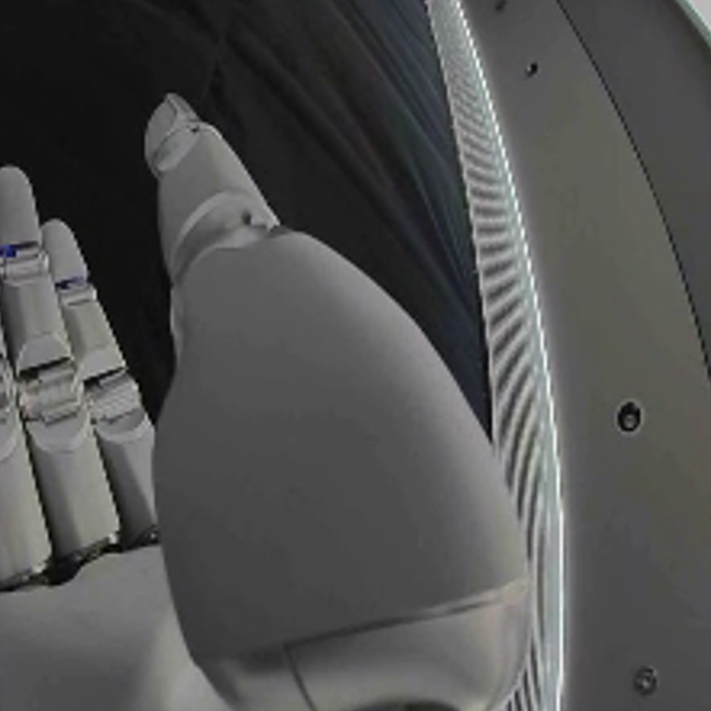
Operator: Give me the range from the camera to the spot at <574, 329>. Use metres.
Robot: 1.5
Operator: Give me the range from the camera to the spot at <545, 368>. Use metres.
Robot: 1.5
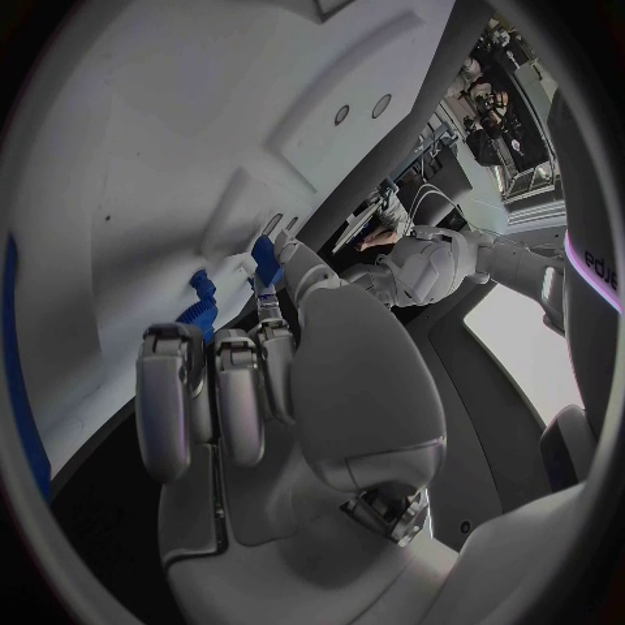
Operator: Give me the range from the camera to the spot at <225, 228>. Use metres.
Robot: 0.1
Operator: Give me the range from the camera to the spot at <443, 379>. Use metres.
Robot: 1.6
